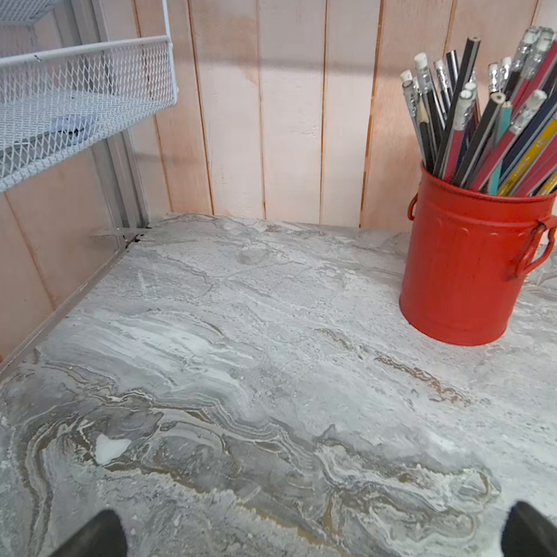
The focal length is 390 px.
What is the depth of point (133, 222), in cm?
46.0
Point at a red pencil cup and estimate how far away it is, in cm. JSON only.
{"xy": [475, 241], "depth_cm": 25.1}
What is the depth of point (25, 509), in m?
0.202
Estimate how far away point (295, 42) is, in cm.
37.4
